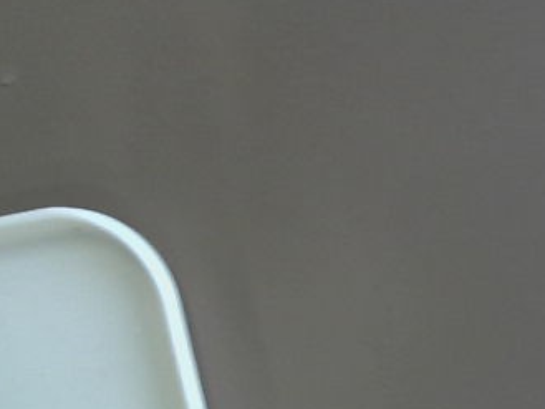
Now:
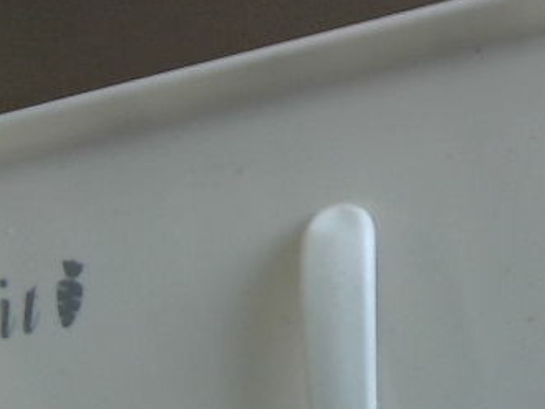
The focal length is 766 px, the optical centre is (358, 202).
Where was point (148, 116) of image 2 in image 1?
out of view
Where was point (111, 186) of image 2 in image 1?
out of view
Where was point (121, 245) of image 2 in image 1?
out of view
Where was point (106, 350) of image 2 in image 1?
out of view
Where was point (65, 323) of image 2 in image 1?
out of view
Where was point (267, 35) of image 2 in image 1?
out of view
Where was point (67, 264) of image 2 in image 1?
out of view
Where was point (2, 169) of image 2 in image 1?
out of view
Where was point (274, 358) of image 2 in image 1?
out of view
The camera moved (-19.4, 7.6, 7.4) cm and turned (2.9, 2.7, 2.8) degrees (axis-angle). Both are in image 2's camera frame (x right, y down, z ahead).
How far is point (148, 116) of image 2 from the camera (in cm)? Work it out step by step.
In image 1: out of view, so can't triangulate
Estimated depth ≈ 18.7 cm
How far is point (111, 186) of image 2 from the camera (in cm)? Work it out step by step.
In image 1: out of view, so can't triangulate
Estimated depth ≈ 19.0 cm
